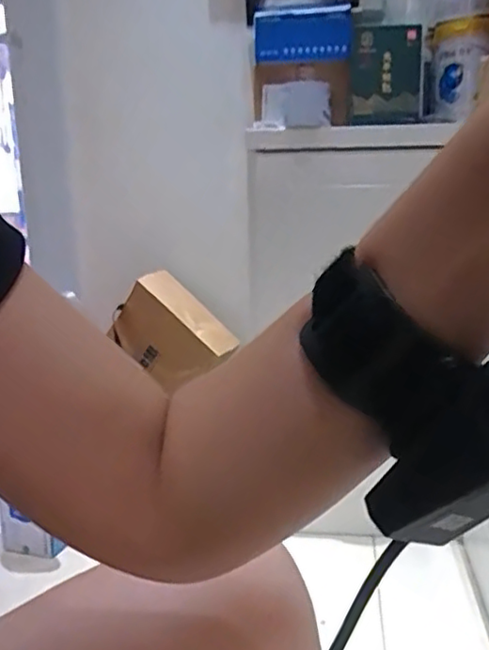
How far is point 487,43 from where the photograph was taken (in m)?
1.12

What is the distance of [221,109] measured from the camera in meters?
1.31

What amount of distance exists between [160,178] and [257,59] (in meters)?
0.34

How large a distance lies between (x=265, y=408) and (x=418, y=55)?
1.12m

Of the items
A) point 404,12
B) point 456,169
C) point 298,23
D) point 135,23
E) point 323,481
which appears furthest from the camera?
point 135,23

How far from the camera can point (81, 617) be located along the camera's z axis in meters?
0.39

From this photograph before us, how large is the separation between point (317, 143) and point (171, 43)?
0.43m

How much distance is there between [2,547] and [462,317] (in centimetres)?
132.9

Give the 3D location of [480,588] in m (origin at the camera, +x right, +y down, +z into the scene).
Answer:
(0.413, 0.463, 1.078)

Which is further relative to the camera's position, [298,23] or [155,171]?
[155,171]

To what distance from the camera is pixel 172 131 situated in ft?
4.57

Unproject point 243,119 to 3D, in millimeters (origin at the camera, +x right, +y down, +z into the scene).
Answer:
(-2, -406, 1276)

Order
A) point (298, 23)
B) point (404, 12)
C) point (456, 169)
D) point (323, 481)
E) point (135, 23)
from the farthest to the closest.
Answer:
1. point (135, 23)
2. point (298, 23)
3. point (404, 12)
4. point (323, 481)
5. point (456, 169)

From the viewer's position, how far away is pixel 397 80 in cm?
118.7

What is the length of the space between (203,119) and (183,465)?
1185mm

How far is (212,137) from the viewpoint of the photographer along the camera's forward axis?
52.44 inches

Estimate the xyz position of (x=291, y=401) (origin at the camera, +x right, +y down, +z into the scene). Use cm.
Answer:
(1.7, 2.7, 22.3)

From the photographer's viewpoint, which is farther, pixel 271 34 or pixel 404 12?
pixel 271 34

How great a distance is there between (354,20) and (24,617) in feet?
3.94

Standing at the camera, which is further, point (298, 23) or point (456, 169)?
point (298, 23)

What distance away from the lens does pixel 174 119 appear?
137.7cm

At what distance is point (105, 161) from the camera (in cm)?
150.4

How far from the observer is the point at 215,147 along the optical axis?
4.387 feet
